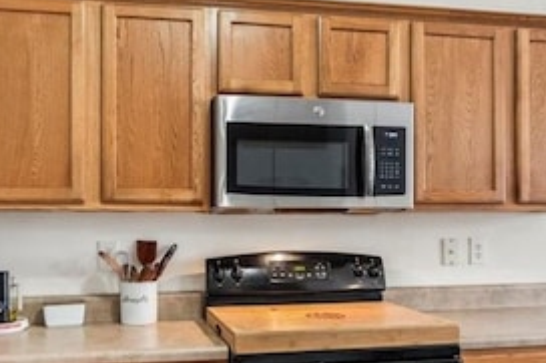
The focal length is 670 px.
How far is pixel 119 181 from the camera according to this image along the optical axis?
233 centimetres

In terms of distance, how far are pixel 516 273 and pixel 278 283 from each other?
1163 millimetres

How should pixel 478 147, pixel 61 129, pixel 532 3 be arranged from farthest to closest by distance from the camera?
pixel 532 3 → pixel 478 147 → pixel 61 129

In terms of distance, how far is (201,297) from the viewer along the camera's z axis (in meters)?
2.62

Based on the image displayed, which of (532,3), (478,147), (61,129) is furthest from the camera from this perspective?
(532,3)

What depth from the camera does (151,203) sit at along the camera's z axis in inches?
92.6

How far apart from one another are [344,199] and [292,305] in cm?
48

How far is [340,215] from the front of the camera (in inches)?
112

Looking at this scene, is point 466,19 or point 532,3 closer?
point 466,19

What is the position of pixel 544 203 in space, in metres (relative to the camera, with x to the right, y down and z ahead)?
(1.10, 0.10, 2.76)

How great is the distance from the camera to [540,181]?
2754mm

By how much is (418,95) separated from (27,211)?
155cm

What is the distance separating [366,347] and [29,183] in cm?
126

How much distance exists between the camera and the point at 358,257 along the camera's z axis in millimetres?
2775

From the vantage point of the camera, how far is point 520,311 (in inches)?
114

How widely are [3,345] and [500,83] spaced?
2.09 m

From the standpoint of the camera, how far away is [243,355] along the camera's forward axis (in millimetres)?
2023

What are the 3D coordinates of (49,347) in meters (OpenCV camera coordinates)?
(-0.70, 0.52, 2.01)

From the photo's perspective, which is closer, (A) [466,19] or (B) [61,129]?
(B) [61,129]

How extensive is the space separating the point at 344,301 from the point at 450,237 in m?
0.60

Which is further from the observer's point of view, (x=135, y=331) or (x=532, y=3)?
(x=532, y=3)

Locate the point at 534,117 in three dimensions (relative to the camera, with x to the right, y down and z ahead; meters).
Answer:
(1.04, -0.25, 2.75)

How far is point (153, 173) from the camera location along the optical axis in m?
2.36
